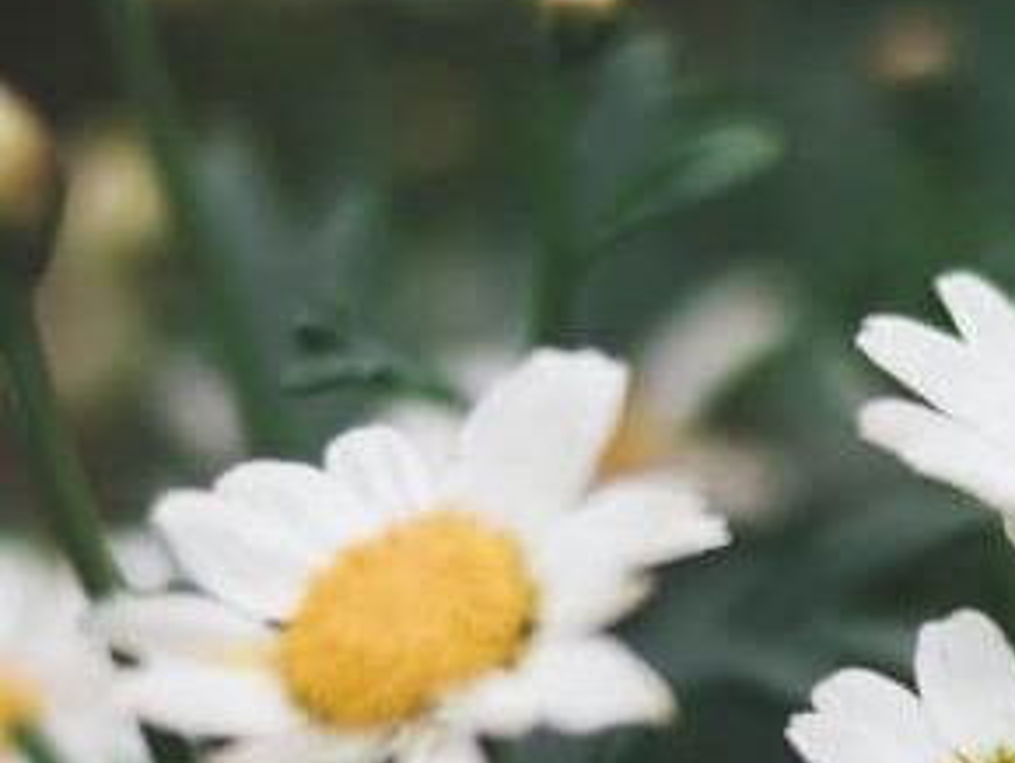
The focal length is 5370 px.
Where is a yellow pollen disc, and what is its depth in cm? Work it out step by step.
Location: (407, 621)
Edge pixels: (288, 687), (523, 554)
Size in the image = √((523 - 288)² + (687 - 554)²) = 270 px
Actual size ≈ 1.5 cm
Distance from the camera = focal length · actual size / size in the image = 5370 · 1.5 / 270 = 29.8 cm
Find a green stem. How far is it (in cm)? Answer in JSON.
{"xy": [169, 145], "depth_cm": 34.7}
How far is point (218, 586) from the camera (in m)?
0.30
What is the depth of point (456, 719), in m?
0.29
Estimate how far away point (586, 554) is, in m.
0.29
